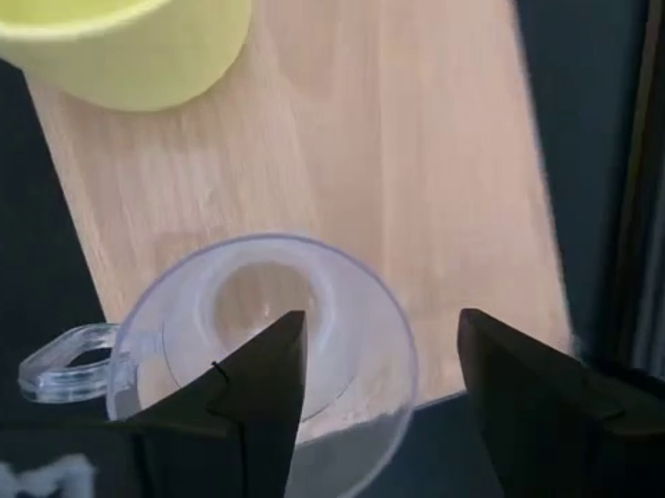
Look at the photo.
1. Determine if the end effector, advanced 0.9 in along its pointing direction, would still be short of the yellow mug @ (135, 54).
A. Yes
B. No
B
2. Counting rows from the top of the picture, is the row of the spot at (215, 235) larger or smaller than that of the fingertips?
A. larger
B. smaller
B
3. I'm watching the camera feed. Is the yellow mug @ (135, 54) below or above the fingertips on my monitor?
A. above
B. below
A
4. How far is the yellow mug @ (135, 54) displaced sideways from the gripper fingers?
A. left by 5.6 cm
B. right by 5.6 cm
A
